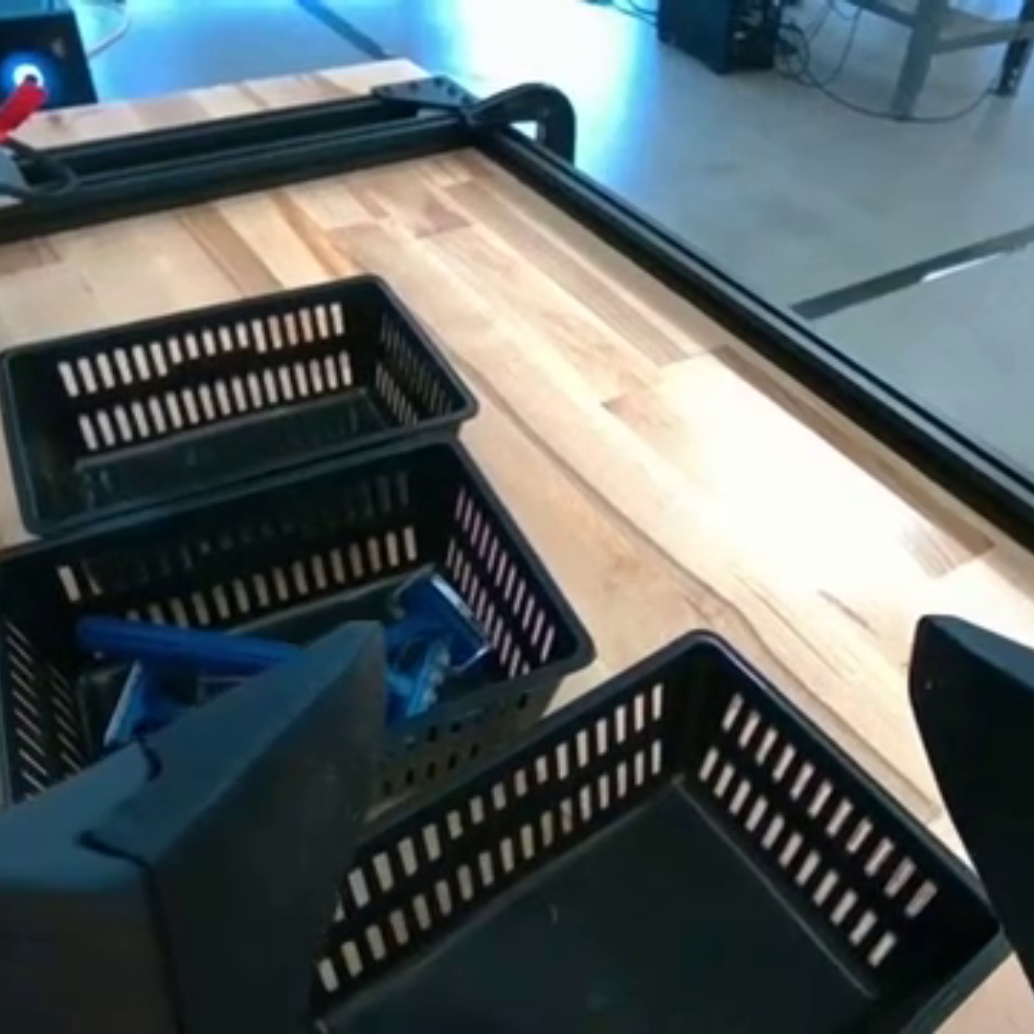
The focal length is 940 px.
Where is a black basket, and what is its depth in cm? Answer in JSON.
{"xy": [162, 406], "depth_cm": 39.3}
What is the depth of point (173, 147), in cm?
58.9
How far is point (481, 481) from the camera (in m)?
0.316
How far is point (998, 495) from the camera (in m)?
0.391
